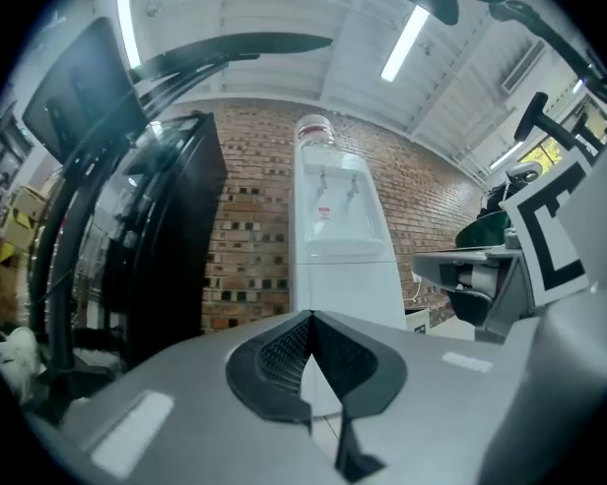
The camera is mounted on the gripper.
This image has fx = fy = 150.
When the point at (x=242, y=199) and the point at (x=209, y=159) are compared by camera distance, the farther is the point at (x=242, y=199).
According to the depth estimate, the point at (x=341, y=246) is 36 centimeters from the camera.
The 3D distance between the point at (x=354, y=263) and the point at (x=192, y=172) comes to 62 centimeters.
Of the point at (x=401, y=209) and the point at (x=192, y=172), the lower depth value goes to the point at (x=192, y=172).
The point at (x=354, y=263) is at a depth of 36 centimeters.
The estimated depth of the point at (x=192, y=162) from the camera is 43 centimeters.
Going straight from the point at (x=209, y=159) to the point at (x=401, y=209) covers 131 centimeters.
